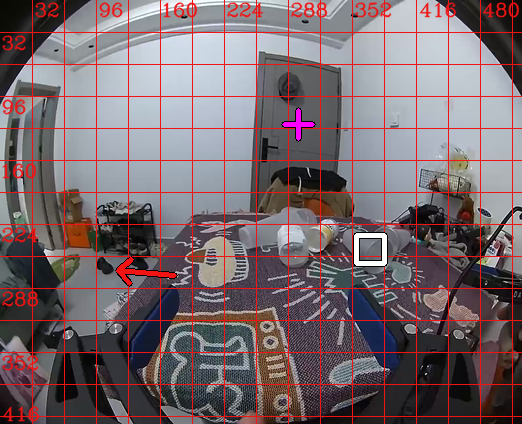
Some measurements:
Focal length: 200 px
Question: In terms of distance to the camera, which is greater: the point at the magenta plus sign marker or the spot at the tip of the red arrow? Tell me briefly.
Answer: The point at the magenta plus sign marker lies farther out.

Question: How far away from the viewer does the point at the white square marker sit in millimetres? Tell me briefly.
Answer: 379 mm.

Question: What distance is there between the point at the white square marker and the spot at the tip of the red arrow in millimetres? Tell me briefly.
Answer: About 1934 mm.

